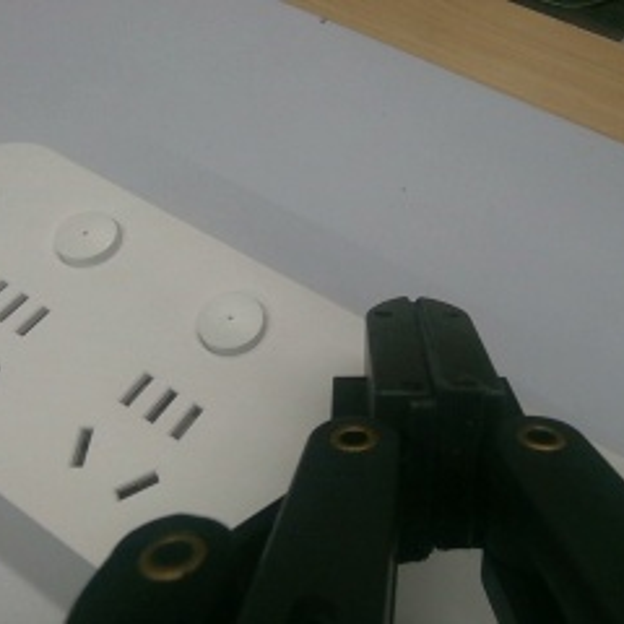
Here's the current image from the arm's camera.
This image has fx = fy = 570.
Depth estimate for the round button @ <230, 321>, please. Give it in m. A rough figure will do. Its depth is about 0.12 meters.
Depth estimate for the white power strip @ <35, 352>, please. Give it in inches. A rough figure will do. It's roughly 4 inches from the lens.
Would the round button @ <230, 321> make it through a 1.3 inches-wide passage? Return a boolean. True
